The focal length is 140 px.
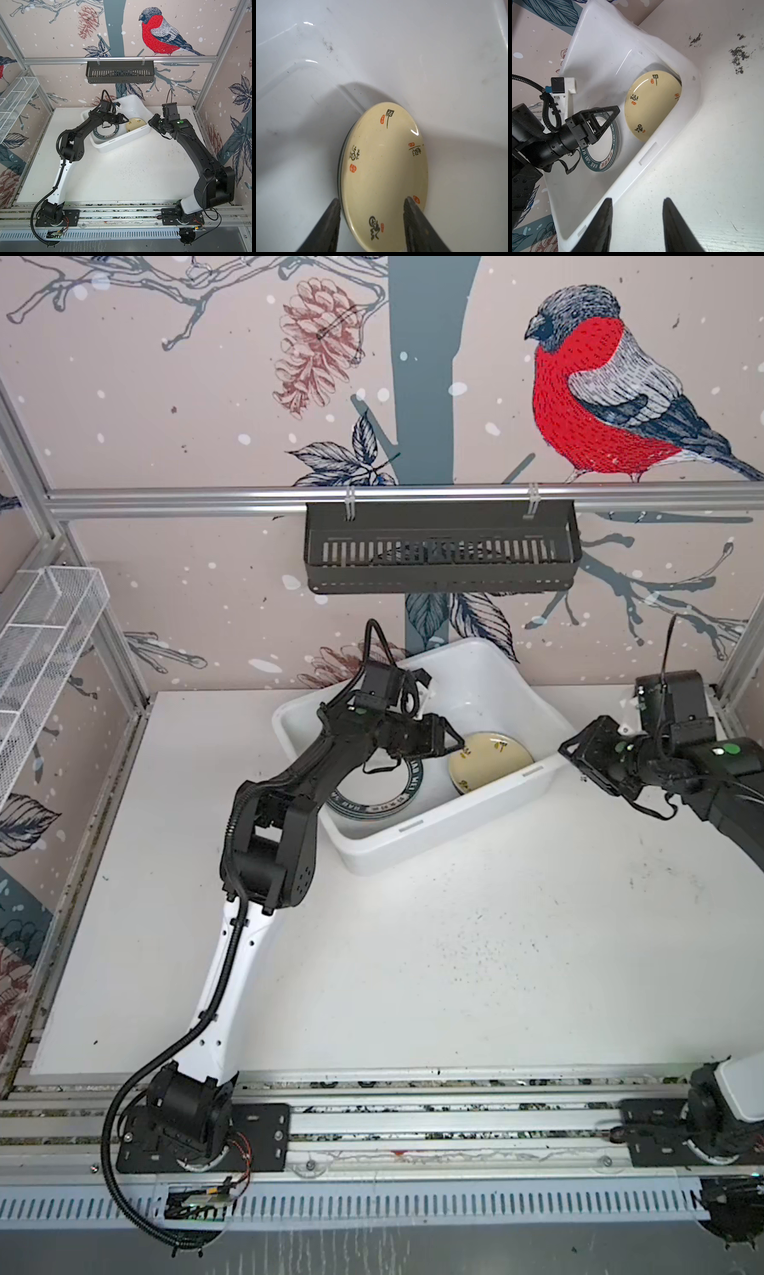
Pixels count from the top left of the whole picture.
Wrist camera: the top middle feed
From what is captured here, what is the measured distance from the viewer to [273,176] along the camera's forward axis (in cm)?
10.8

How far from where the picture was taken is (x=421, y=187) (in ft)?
0.706

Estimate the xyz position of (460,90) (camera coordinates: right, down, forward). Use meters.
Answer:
(0.083, -0.036, 0.157)

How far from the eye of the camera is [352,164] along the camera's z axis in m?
0.136

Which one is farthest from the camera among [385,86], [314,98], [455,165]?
[455,165]

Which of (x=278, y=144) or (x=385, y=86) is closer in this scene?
(x=278, y=144)

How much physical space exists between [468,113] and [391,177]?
4.65 inches

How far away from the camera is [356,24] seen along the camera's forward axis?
14.2cm

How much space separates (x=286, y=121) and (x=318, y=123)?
0.029m

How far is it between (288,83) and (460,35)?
15.6 cm

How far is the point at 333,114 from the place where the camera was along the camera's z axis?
0.508ft

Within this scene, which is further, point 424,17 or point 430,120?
point 430,120

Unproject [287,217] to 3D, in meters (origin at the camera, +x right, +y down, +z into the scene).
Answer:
(-0.077, 0.070, 0.111)

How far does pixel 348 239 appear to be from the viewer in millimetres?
149

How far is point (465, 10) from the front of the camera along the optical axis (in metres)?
0.109

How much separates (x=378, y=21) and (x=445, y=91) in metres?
0.098

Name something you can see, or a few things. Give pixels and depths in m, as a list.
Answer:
- plastic bin (476,109): 0.167 m

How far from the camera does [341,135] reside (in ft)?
0.524
